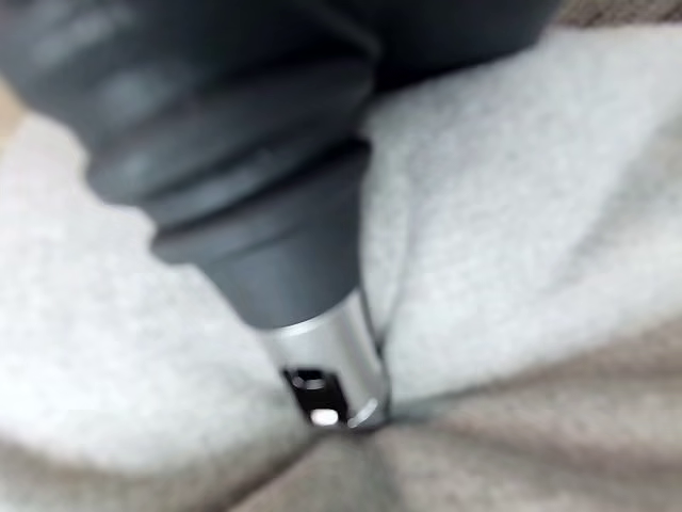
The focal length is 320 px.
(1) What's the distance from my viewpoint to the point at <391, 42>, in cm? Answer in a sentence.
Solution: Relative to the camera, the point at <391, 42> sits at a depth of 8.6 centimeters.
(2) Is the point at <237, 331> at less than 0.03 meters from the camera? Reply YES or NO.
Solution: NO
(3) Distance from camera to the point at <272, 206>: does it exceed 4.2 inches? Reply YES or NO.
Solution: NO
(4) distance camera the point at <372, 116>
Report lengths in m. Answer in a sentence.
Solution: In this image, the depth of the point at <372, 116> is roughly 0.075 meters.
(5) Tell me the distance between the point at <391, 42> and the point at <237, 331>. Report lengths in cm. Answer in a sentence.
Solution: A string stretched from the point at <391, 42> to the point at <237, 331> would measure 8.4 centimeters.
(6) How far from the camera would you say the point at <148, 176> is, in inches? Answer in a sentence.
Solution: From the lens, the point at <148, 176> is about 2.5 inches away.
